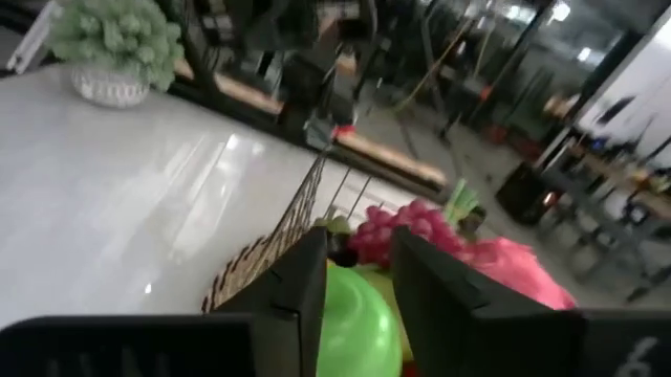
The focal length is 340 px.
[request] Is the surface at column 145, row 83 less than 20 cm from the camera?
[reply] No.
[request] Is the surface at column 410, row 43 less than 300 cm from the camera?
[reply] No.
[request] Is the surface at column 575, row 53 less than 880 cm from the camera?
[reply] Yes.
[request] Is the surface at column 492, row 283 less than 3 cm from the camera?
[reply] No.
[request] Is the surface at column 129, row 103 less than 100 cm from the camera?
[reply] Yes.
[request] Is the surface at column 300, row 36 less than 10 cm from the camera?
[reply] No.
